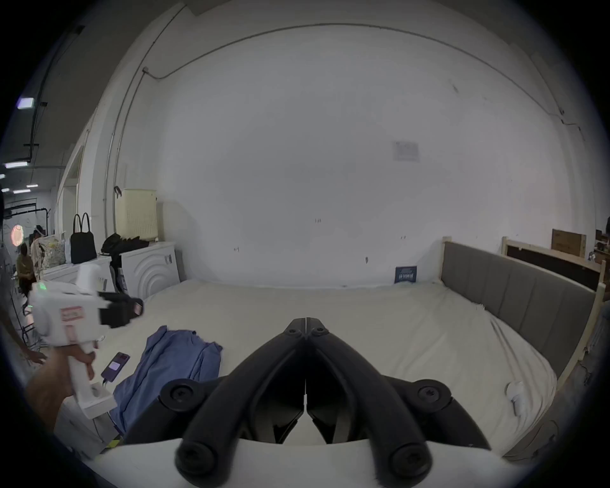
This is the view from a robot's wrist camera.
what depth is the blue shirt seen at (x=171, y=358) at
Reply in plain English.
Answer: 460 millimeters.
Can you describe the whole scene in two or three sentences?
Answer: A large bed with a pale sheet stands against a plain white wall, with a padded headboard on the right and a piece of clothing lying on the left side. Black gripper jaws are in the foreground, and on the left a hand holds a white handheld device near a phone. Farther back on the left there are white furniture, bags and a room with ceiling lights.
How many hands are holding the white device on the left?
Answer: One hand is holding it.
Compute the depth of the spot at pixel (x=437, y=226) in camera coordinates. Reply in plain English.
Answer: The camera is 1106 millimeters from the spot at pixel (x=437, y=226).
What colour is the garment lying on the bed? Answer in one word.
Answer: Blue
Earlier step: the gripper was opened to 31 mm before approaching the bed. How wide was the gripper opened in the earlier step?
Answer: The gripper was opened to 31 mm.
